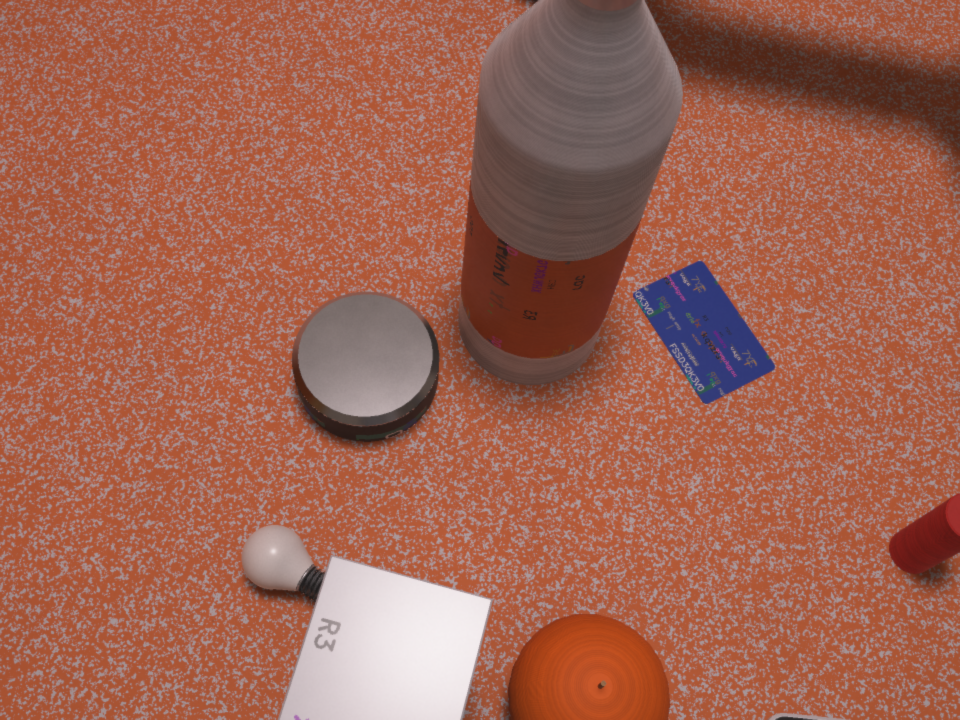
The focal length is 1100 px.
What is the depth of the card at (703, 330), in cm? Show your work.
Physical size ≈ 8.4 cm
Opposite edges: (668, 276), (740, 386)
Size in pixels = √((740 - 668)² + (386 - 276)²) = 131 px
Depth = focal length · physical size / size in pixels = 1100 · 8.4 / 131 = 70.5 cm
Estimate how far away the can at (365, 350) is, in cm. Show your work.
Physical size ≈ 8.8 cm
Opposite edges: (365, 292), (365, 441)
Size in pixels = 441 - 292 = 149 px
Depth = focal length · physical size / size in pixels = 1100 · 8.8 / 149 = 65.0 cm
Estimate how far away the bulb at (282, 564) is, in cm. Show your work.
Physical size ≈ 3.1 cm
Opposite edges: (276, 588), (292, 530)
Size in pixels = √((292 - 276)² + (588 - 530)²) = 60 px
Depth = focal length · physical size / size in pixels = 1100 · 3.1 / 60 = 56.8 cm
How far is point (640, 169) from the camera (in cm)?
47.1
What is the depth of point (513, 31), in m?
0.46
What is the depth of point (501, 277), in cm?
56.1
